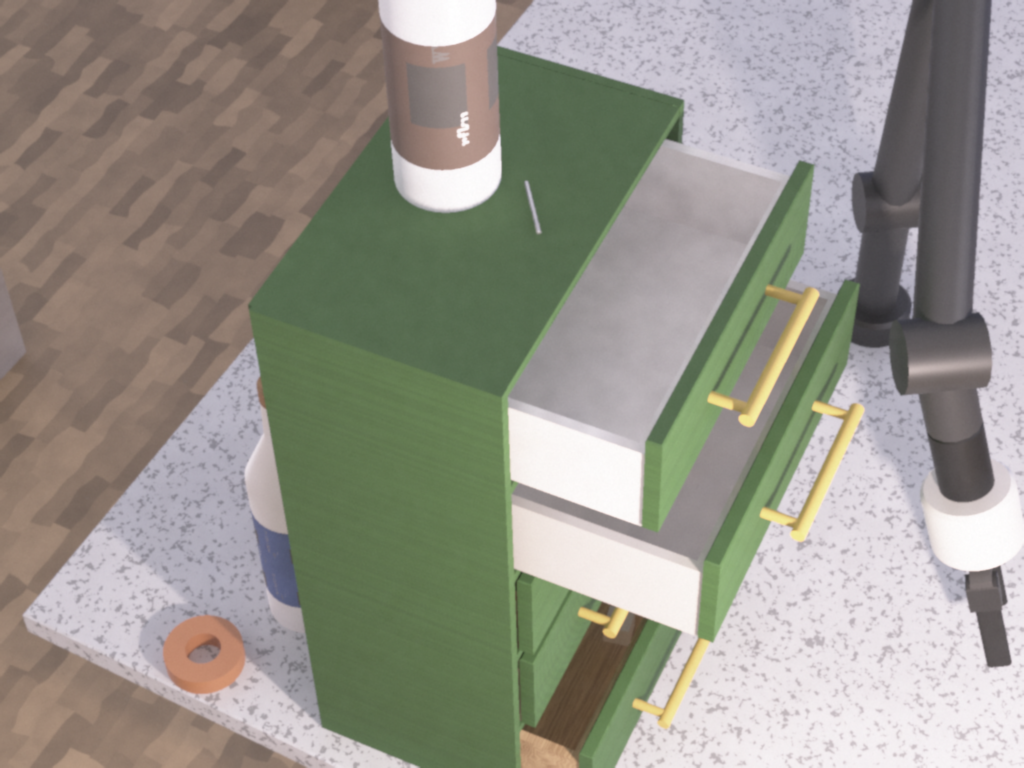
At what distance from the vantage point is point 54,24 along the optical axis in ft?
11.597

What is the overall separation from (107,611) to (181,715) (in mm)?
795

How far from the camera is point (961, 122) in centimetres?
153.3

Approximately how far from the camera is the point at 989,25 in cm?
155.7

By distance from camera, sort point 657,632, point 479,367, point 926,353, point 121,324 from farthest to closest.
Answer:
point 121,324
point 657,632
point 926,353
point 479,367

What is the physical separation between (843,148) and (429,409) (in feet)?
3.315

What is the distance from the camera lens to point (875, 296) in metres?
2.014

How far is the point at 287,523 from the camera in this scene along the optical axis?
1555 millimetres

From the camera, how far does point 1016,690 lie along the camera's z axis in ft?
5.873

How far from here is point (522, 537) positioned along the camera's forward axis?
1.456 meters

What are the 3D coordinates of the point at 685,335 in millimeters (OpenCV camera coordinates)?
(126, -35, 1489)

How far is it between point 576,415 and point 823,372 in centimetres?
20.1

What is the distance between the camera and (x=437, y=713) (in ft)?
5.473

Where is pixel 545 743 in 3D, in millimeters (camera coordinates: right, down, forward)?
(27, 293, 1667)

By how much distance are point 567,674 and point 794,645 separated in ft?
0.676

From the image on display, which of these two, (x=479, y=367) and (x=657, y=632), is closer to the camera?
(x=479, y=367)

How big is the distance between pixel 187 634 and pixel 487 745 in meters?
0.318

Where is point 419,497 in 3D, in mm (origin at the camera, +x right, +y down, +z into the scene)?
(-65, 80, 1448)

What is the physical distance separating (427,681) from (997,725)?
19.96 inches

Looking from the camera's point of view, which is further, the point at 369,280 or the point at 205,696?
the point at 205,696

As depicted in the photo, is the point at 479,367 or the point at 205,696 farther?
the point at 205,696

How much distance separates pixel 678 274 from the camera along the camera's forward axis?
152.9 cm

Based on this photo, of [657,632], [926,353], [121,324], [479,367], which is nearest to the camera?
[479,367]
